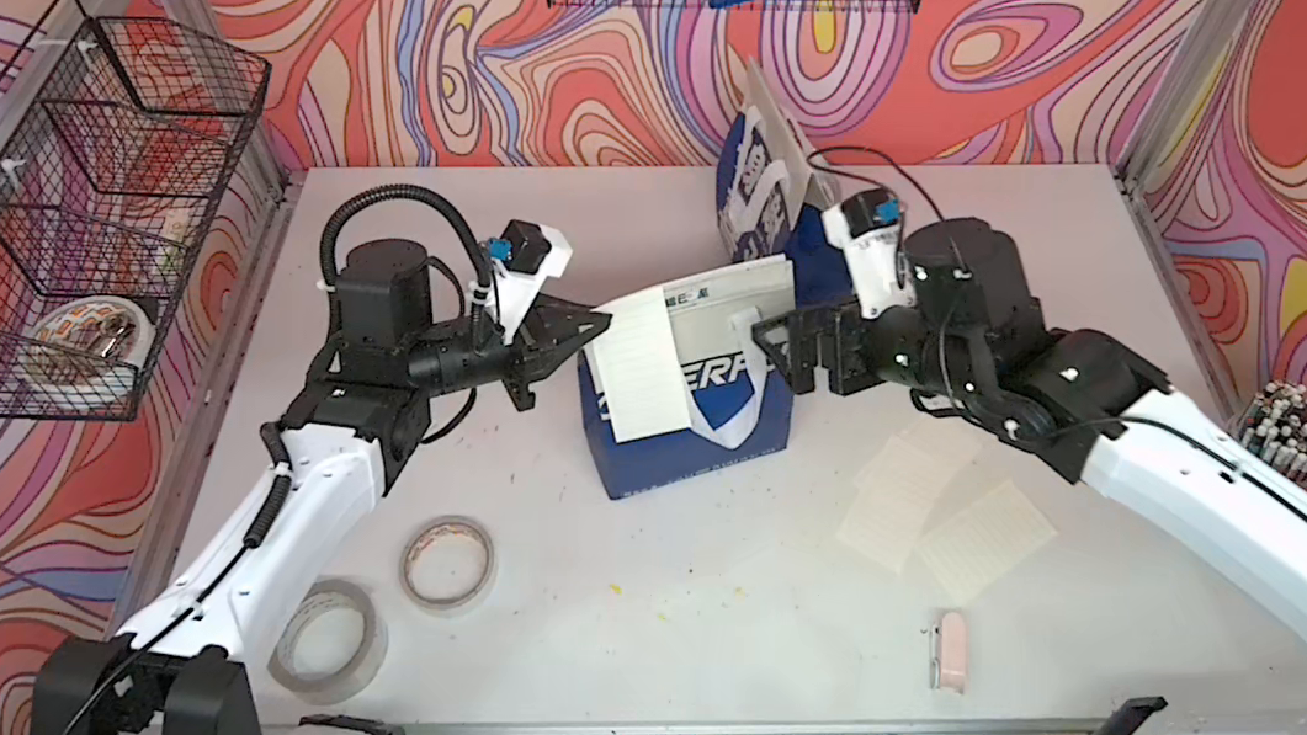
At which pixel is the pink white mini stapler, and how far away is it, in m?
(952, 628), 0.820 m
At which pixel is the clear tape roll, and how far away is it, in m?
(285, 665), 0.823 m
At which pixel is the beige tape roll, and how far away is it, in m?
(447, 563), 0.890 m
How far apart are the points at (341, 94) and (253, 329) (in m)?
0.318
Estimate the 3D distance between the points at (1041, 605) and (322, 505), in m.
0.724
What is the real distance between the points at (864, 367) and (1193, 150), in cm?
73.3
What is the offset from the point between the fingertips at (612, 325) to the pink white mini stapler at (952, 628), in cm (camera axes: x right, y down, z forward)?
30.6, 27.9, 5.1
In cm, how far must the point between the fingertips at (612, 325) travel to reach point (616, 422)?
9.9
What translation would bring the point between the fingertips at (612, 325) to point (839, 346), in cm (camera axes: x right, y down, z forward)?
17.2, 0.7, -11.1
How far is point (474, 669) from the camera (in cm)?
85.4
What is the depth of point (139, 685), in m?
0.434
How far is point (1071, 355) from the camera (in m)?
0.563
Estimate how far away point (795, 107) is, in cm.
119.3
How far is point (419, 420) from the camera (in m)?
0.643
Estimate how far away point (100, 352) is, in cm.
72.3
